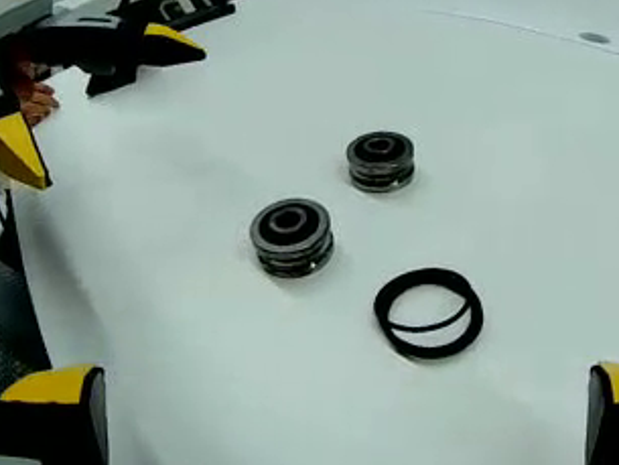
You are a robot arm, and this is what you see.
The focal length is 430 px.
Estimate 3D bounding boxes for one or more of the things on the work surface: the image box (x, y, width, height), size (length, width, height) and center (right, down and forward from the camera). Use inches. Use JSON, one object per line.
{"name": "metal pulley wheel", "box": [250, 197, 85, 81], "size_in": [1.5, 1.4, 0.8], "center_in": [-0.4, 0.1, 8.7]}

